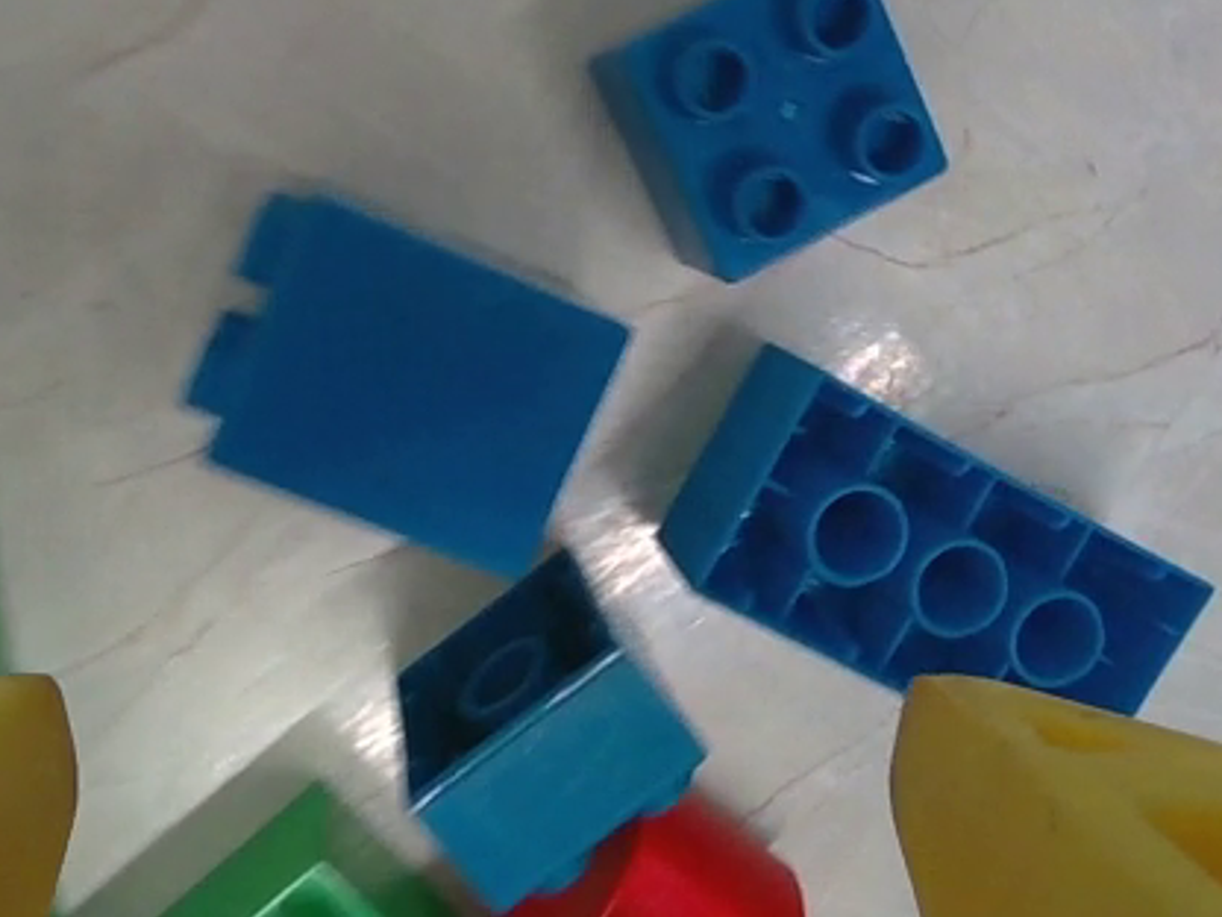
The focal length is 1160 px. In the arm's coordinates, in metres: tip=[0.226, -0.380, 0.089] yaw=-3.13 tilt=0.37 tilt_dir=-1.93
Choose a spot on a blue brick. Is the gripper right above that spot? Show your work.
Blue brick: pixel (544, 739)
Where the gripper would land: (434, 578)
Error right in the picture ~ 0.013 m
Error up in the picture ~ -0.021 m
Picture right, in the arm's axes = (cos(yaw), sin(yaw)) = (cos(-3.13), sin(-3.13)) = (-1.000, -0.012)
Picture up, in the arm's axes = (-sin(yaw), cos(yaw)) = (0.012, -1.000)
Move = error right * picture right + error up * picture up = 0.013 * (-1.000, -0.012) + (-0.021) * (0.012, -1.000) = (-0.013, 0.021) m
Target = tip + move = (0.226, -0.380) + (-0.013, 0.021) = (0.213, -0.359) m
Distance to move = sqrt((-0.013)**2 + 0.021**2) = 0.025 m
Lined up (within 0.02 m)? 0.025 >= 0.02, so no
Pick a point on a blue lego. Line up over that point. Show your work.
Blue lego: pixel (768, 110)
Where the gripper would land: (434, 578)
Error right in the picture ~ 0.041 m
Error up in the picture ~ 0.052 m
Picture right, in the arm's axes = (cos(yaw), sin(yaw)) = (cos(-3.13), sin(-3.13)) = (-1.000, -0.012)
Picture up, in the arm's axes = (-sin(yaw), cos(yaw)) = (0.012, -1.000)
Move = error right * picture right + error up * picture up = 0.041 * (-1.000, -0.012) + 0.052 * (0.012, -1.000) = (-0.040, -0.052) m
Target = tip + move = (0.226, -0.380) + (-0.040, -0.052) = (0.186, -0.432) m
Distance to move = sqrt((-0.040)**2 + (-0.052)**2) = 0.066 m
Already lined up (within 0.02 m)? 0.066 >= 0.02, so no
